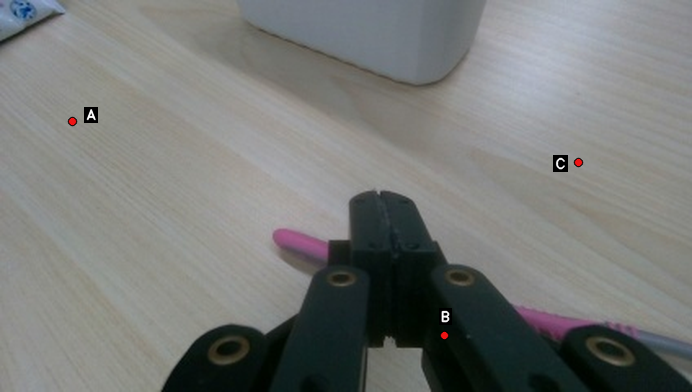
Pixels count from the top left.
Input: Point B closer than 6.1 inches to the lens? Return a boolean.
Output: true
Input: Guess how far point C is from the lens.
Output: about 6.3 inches
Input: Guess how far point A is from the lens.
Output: about 7.6 inches
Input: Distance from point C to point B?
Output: about 5.4 inches
